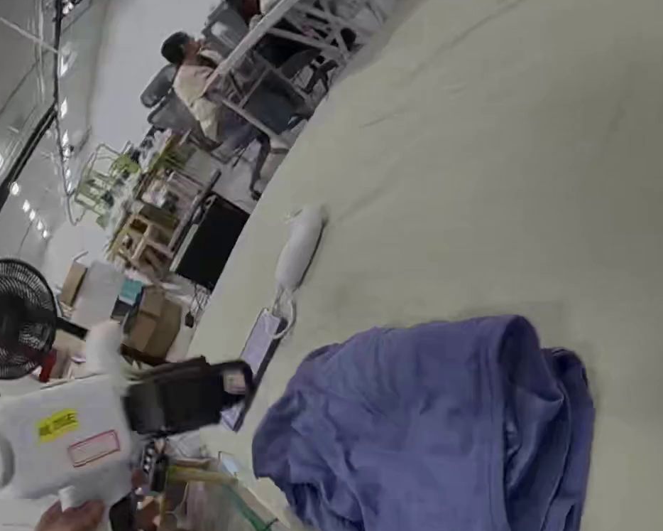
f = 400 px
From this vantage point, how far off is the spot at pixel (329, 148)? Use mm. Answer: 749 millimeters
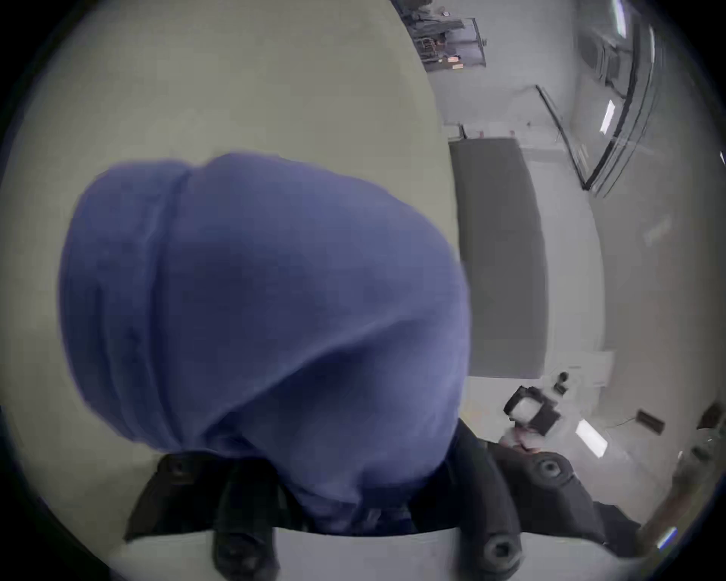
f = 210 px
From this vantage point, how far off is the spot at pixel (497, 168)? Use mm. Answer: 994 millimeters
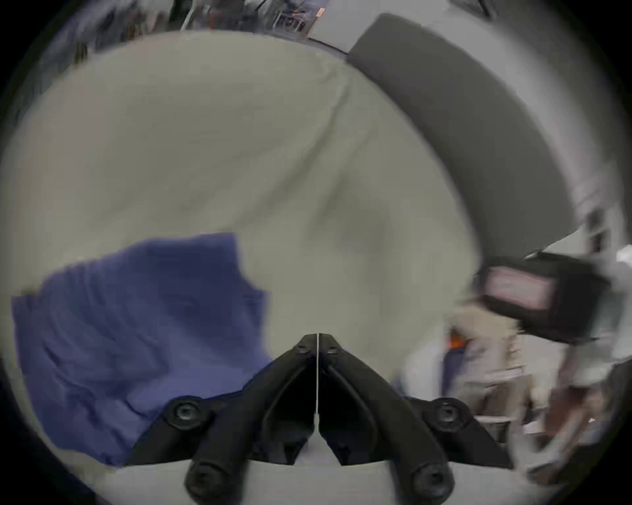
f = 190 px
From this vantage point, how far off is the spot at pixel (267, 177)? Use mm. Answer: 200 millimeters
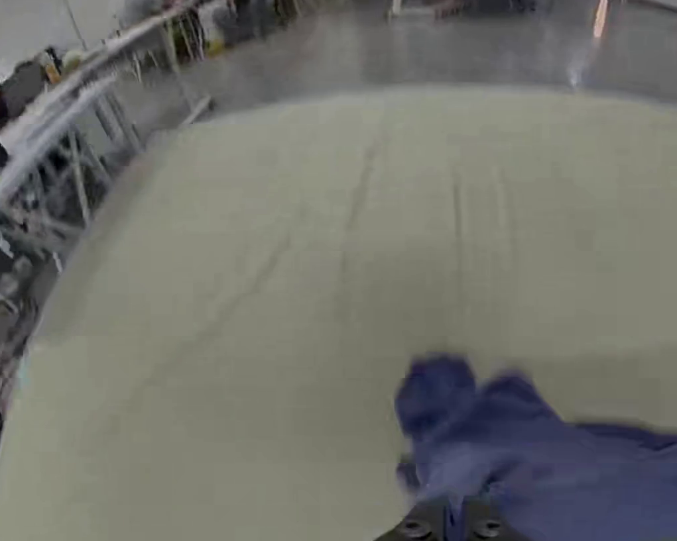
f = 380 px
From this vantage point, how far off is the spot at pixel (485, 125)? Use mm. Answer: 681 millimeters
